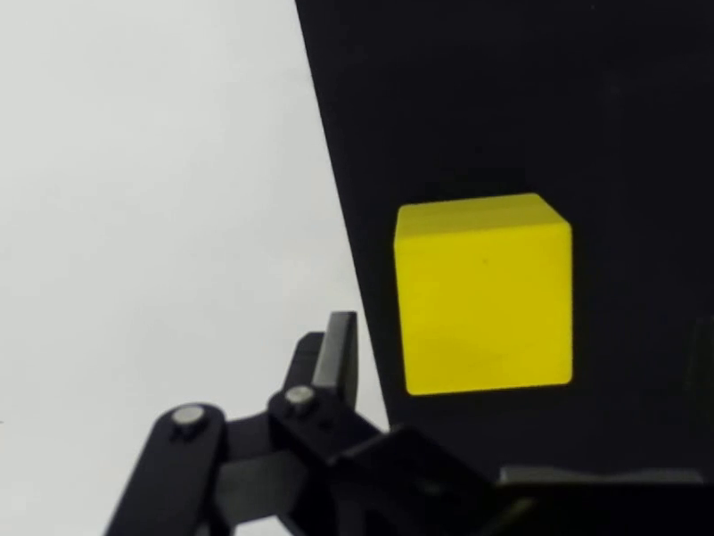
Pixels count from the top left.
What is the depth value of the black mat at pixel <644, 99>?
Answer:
Looks like 215 mm.
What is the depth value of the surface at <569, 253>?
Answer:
Looks like 180 mm.
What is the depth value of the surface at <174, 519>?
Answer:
Looks like 91 mm.
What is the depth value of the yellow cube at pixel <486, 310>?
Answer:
Looks like 187 mm.
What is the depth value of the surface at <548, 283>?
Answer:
Looks like 183 mm.
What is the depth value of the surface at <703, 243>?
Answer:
Looks like 227 mm.
